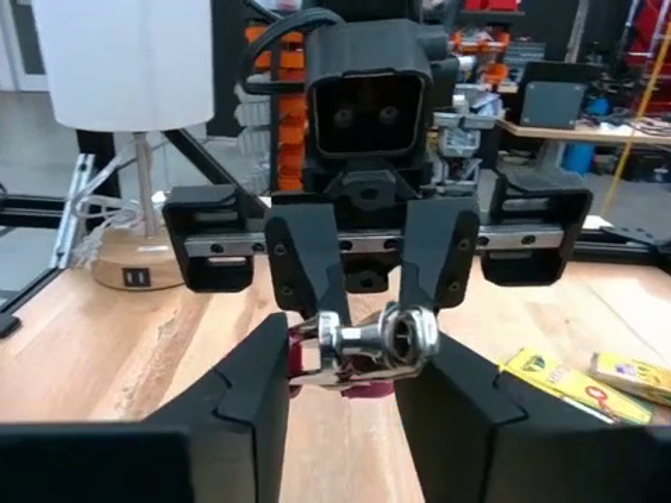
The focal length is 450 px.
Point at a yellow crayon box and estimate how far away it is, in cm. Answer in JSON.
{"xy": [667, 386], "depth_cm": 33.8}
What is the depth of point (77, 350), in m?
0.39
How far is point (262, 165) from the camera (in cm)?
270.5
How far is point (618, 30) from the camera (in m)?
4.11
